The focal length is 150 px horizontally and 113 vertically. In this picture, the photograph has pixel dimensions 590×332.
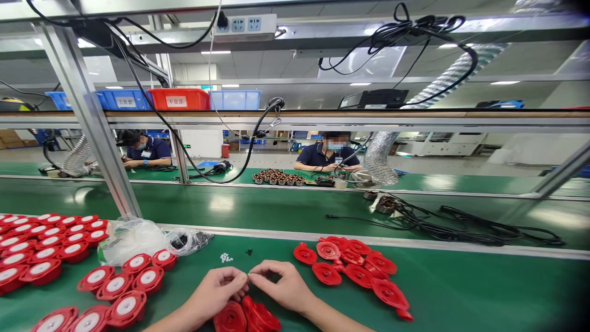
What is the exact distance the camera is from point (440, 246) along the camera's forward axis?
69.2 centimetres

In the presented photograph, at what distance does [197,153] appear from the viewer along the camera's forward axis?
11.562 ft

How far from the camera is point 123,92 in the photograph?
9.45 inches

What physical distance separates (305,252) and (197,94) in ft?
2.07

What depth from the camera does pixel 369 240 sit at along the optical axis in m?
0.65

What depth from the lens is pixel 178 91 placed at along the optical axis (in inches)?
10.95

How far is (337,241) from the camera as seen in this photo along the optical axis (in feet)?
1.80

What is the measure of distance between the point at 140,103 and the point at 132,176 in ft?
3.87

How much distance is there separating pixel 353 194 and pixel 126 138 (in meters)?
1.74

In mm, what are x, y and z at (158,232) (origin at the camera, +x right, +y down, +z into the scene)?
(-407, 282, 336)

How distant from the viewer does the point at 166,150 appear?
105.7cm

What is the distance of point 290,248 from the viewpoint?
18.60 inches

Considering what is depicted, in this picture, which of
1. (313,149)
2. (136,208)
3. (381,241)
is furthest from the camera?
(313,149)

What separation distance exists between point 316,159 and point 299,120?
1.16 m

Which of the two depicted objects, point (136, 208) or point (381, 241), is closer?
point (136, 208)

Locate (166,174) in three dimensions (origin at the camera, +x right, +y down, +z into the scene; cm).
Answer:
(-103.4, 9.5, 94.0)

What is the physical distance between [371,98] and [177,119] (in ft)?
1.99

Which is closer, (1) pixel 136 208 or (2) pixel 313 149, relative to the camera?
(1) pixel 136 208

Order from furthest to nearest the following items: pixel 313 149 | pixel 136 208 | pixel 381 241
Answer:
pixel 313 149 > pixel 381 241 > pixel 136 208

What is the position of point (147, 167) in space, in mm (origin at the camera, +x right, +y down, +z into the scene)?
(-1255, 20, 934)

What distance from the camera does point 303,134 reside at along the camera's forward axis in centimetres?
646.0

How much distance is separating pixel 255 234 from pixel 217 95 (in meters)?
0.57
